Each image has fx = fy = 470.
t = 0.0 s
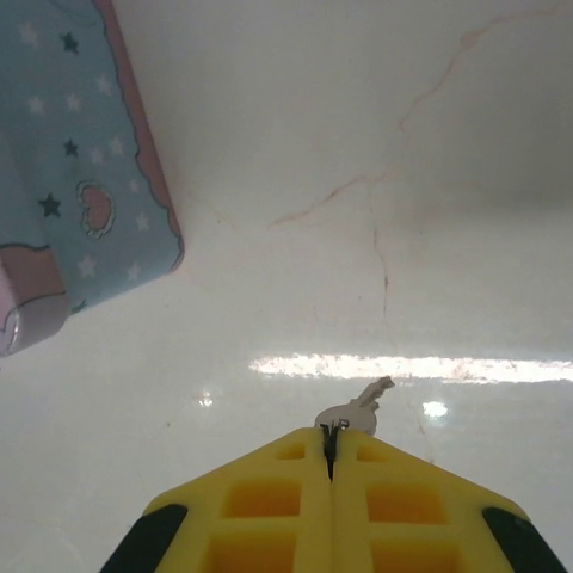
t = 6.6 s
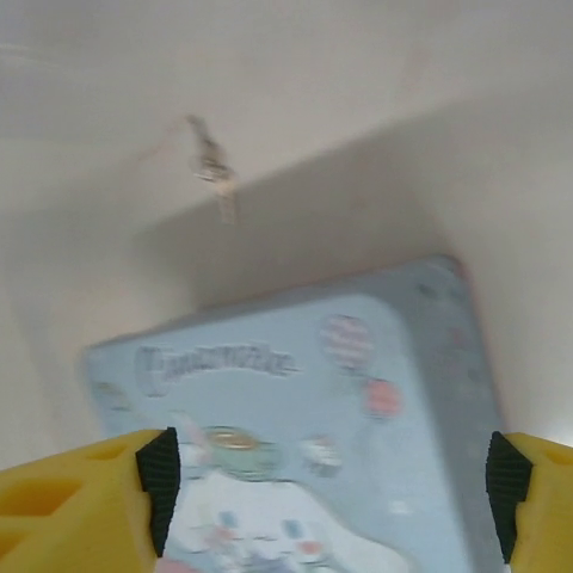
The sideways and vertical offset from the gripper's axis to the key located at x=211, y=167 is 65 mm to the left and 17 mm up.
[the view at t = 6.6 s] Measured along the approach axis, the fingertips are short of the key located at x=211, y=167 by 184 mm.
